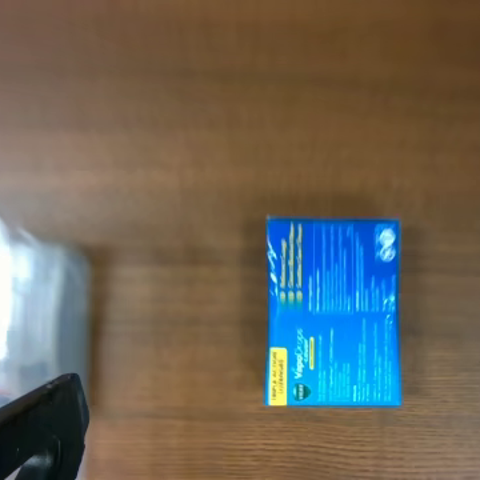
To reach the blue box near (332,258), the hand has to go right.
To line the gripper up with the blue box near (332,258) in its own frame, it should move 1.6 centimetres right and 4.8 centimetres down.
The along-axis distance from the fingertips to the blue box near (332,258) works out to 16.1 centimetres.
